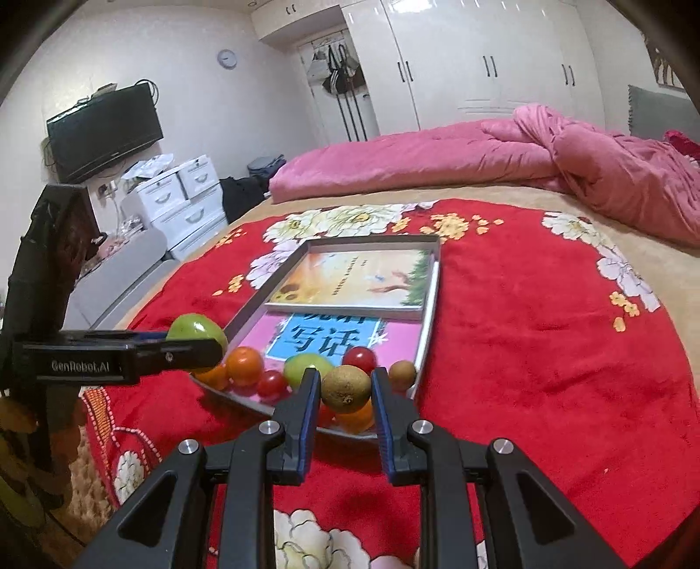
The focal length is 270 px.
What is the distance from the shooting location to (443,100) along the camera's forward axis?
180.1cm

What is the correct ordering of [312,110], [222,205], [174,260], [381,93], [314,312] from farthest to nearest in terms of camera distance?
1. [312,110]
2. [381,93]
3. [222,205]
4. [174,260]
5. [314,312]

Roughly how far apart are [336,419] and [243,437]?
0.129m

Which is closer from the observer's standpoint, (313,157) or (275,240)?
(275,240)

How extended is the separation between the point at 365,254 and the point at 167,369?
0.328 m

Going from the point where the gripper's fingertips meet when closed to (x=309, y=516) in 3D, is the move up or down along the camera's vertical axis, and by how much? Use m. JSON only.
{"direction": "down", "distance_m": 0.115}

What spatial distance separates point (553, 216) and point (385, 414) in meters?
0.491

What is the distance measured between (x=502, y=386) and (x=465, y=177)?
60.8 cm

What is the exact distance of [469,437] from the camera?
0.166 m

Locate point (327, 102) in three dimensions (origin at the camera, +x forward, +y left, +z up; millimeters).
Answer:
(2627, 245, 2539)

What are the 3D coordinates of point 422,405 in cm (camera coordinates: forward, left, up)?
(20.1, -6.1, -7.9)

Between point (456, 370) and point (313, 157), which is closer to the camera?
point (456, 370)

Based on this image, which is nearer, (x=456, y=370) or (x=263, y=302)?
(x=456, y=370)

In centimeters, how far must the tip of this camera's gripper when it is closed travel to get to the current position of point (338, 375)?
1.7

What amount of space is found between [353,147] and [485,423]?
0.913 meters

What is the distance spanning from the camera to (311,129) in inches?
113.59

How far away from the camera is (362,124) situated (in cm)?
274.5

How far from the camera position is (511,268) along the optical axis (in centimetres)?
29.2

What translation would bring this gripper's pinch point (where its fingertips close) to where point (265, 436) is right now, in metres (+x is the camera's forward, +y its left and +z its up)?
(-0.055, 0.026, -0.004)

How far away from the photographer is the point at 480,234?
36.6 cm

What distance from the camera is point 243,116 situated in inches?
75.47

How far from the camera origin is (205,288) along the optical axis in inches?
17.53

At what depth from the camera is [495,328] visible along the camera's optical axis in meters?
0.234

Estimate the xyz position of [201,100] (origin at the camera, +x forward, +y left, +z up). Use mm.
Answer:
(1462, 1193, 1691)

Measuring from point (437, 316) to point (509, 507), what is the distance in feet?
0.787

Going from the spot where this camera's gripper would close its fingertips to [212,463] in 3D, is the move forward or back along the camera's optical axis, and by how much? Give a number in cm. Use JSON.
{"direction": "back", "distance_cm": 6.5}

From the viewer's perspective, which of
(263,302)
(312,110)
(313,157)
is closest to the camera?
(263,302)
